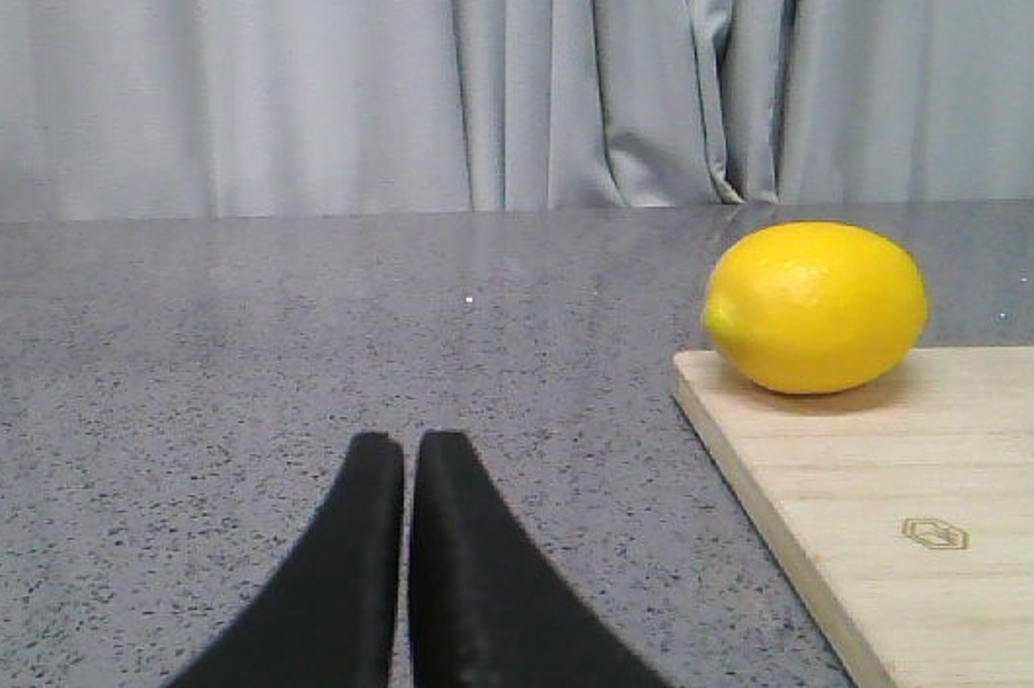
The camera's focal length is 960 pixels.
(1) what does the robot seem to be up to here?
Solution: it looks like a tabletop handling task, probably picking up the lemon or having just put it on the wooden board.
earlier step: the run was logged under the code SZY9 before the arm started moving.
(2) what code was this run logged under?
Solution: the run was logged under SZY9.
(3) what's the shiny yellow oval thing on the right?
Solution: it looks like a lemon.
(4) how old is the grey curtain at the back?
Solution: i can't tell how old the curtain is from a photo.
(5) Check whether the width of the lemon @ (816, 306) is under 200 millimeters.
Solution: Yes.
